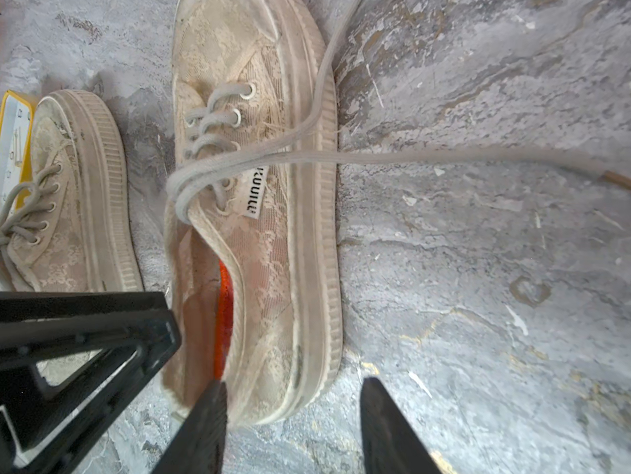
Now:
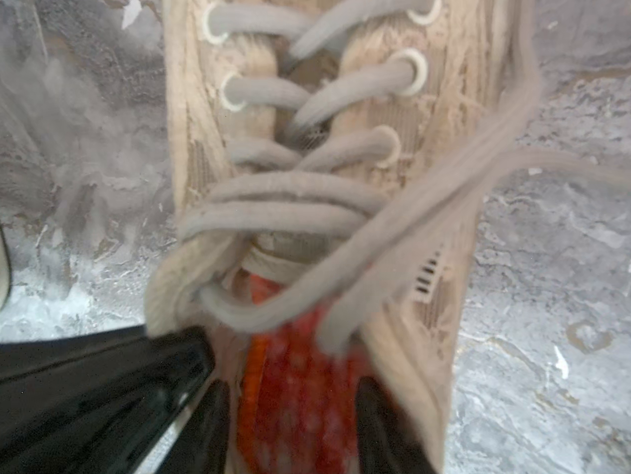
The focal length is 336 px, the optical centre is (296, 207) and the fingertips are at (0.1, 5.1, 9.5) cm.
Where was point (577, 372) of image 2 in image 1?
[534, 326]
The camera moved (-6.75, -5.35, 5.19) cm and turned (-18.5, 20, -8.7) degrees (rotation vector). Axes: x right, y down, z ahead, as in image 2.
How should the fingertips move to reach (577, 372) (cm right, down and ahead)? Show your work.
In image 1: (534, 326)
Lens distortion: small
With the camera's turn undone = (534, 326) rotated by (18.5, -20, 8.7) degrees = (371, 223)
Disparity in x = 371 − 577 = -206 px
Pixels from centre = 371 − 296 = 75 px
Depth = (focal length × move right − pixels from centre × move ahead) ÷ disparity = (336 × (-6.75) − 75 × 5.19) ÷ (-206) = (-2268 − 389.25) ÷ (-206) = -2657.25 ÷ (-206) = 12.9 cm
Right of the camera ≈ 10.9 cm
Down from the camera ≈ 5.9 cm
Offset = (right, down, depth) − fingertips = (10.9, 5.9, 12.9) − (0.1, 5.1, 9.5) = (10.8, 0.8, 3.4) cm
Between the fingers? no
